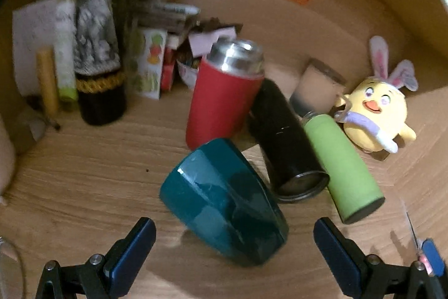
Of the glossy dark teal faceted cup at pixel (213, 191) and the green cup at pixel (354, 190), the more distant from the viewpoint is the green cup.
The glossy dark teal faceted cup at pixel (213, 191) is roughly 6.1 cm across.
